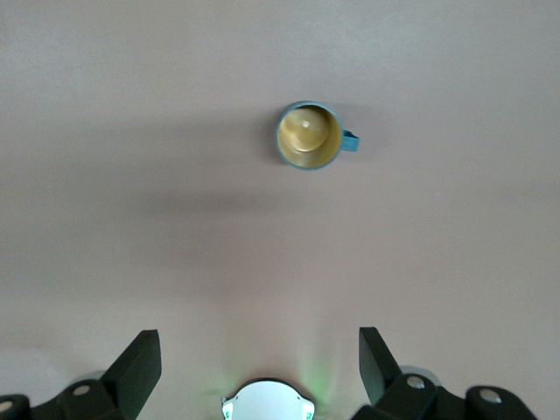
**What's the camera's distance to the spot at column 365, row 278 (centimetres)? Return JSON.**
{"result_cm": 58.4}

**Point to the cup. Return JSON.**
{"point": [311, 135]}

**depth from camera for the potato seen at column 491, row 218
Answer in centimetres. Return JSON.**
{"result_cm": null}

